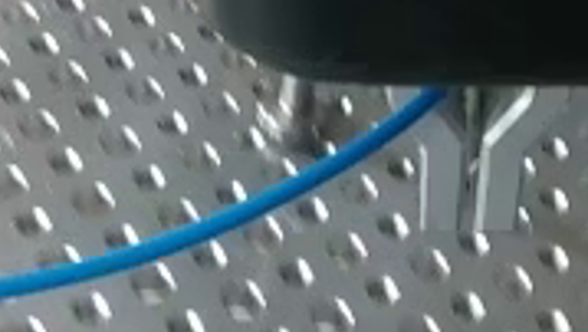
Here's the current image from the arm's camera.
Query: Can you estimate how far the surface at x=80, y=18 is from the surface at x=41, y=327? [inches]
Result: The surface at x=41, y=327 and the surface at x=80, y=18 are 4.1 inches apart.
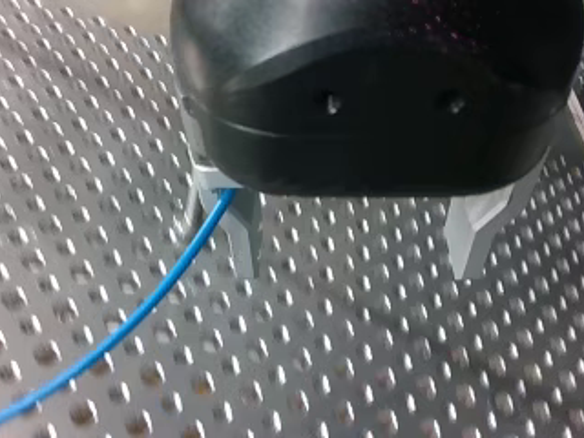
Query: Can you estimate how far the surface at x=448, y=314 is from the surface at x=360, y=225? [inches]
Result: The surface at x=360, y=225 and the surface at x=448, y=314 are 2.7 inches apart.
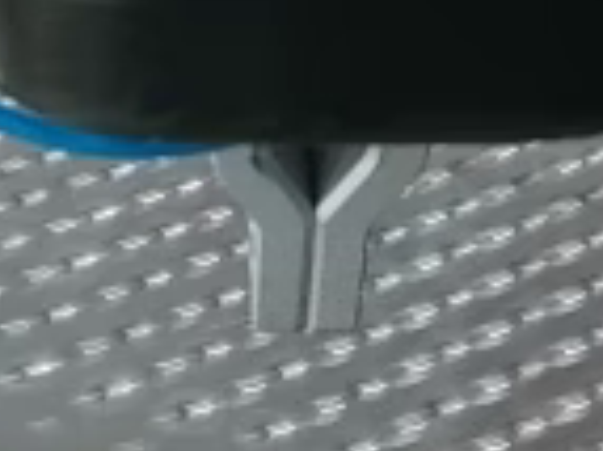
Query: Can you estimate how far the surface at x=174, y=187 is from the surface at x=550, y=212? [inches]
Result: The surface at x=550, y=212 and the surface at x=174, y=187 are 4.4 inches apart.
